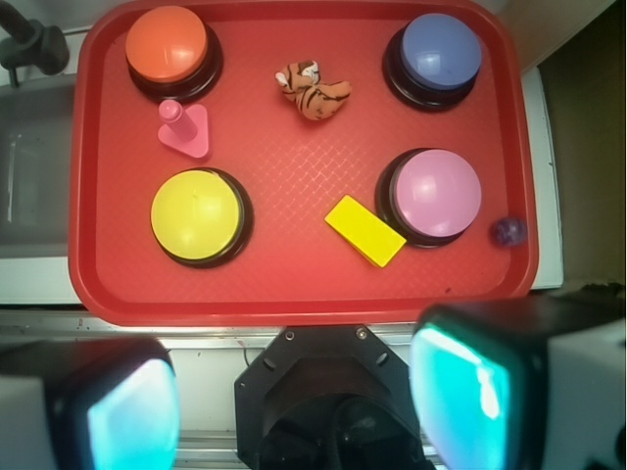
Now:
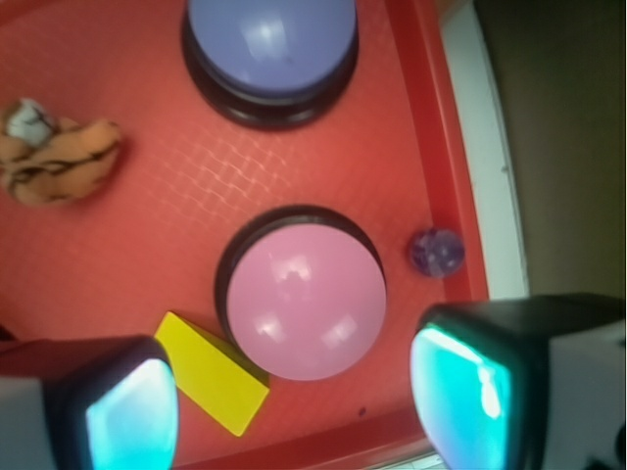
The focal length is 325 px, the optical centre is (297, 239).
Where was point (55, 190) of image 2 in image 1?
[320, 107]
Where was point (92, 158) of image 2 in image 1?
[336, 99]
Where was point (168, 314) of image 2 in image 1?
[346, 196]
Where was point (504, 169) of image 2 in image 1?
[550, 164]
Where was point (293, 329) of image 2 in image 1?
[429, 202]
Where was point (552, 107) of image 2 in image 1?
[579, 125]
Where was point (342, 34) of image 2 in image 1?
[473, 65]
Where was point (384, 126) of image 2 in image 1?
[483, 121]
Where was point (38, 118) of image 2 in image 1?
[317, 72]
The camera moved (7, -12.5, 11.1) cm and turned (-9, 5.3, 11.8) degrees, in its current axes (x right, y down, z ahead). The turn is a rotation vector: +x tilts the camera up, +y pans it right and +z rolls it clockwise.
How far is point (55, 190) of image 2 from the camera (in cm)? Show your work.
In image 1: (320, 107)
Lens distortion: too large to triangulate
Depth by eye ≈ 12.8 cm
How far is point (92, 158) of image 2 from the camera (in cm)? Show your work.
In image 1: (336, 99)
Lens distortion: too large to triangulate
Depth by eye ≈ 13.7 cm
